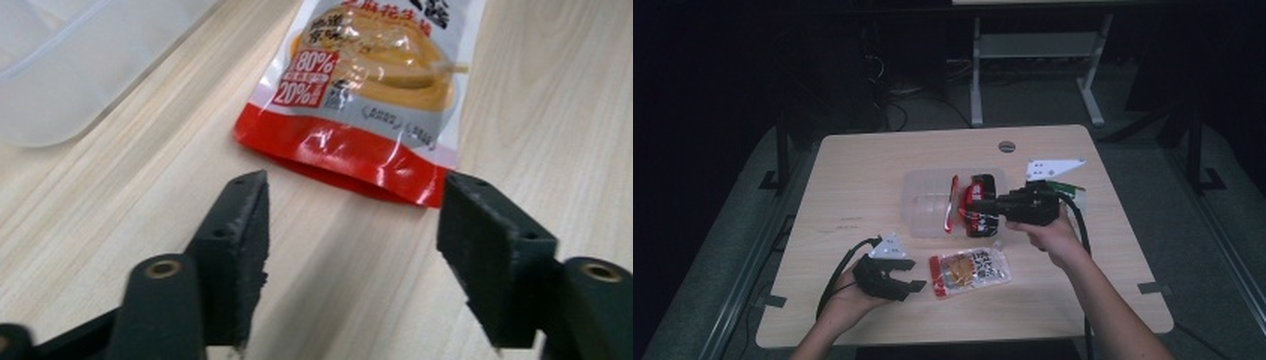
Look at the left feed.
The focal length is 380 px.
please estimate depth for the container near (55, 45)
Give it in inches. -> 4.6 inches
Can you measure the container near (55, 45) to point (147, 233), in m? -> 0.070 meters
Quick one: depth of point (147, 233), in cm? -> 14.7 centimeters
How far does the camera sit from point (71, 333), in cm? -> 6.3 centimeters
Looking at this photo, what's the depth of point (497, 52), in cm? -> 19.7 centimeters
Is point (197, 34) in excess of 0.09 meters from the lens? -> yes
